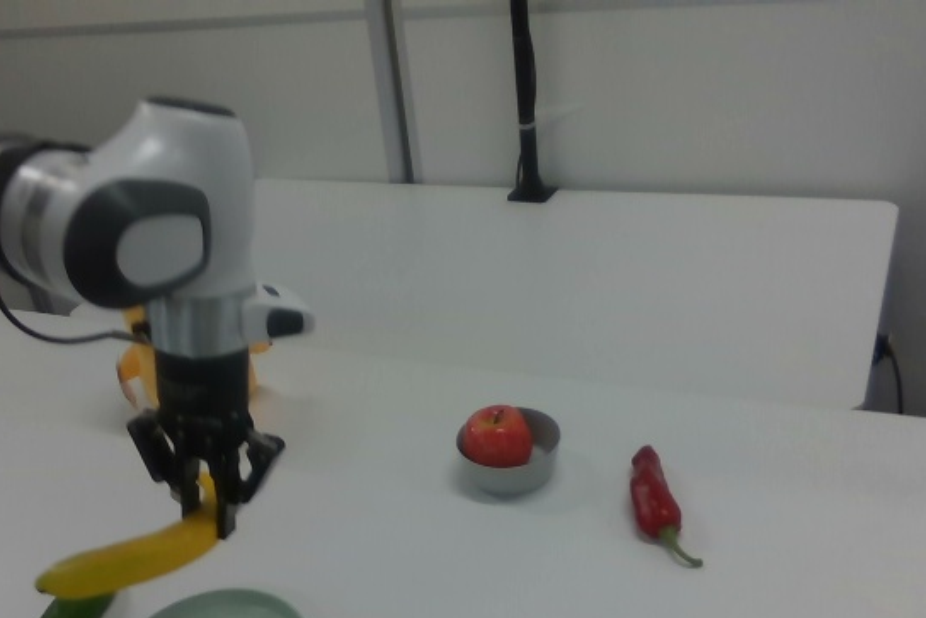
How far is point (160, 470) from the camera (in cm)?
87.8
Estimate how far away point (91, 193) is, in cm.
66.5
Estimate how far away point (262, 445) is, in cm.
83.7
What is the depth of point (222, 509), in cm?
87.3
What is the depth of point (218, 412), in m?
0.816
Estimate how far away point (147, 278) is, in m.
0.693
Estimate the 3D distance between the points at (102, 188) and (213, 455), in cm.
25.6
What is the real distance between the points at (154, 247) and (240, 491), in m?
0.245
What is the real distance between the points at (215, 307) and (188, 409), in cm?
9.0
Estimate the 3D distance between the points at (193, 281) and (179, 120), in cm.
11.5
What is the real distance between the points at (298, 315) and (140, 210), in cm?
17.7
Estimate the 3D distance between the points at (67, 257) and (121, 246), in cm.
3.5
